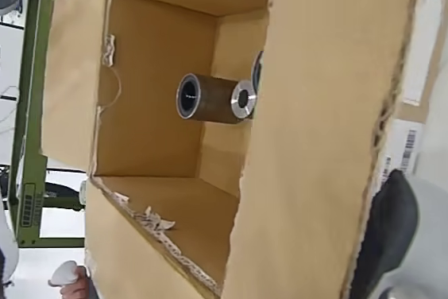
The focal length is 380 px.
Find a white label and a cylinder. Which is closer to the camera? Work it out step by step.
White label: at (431, 2), depth ~ 23.9 cm
Cylinder: at (202, 99), depth ~ 40.7 cm
Depths: 23.9 < 40.7
Closer to the camera: white label
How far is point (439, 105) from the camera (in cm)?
26.8
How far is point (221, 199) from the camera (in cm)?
43.0
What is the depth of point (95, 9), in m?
0.44
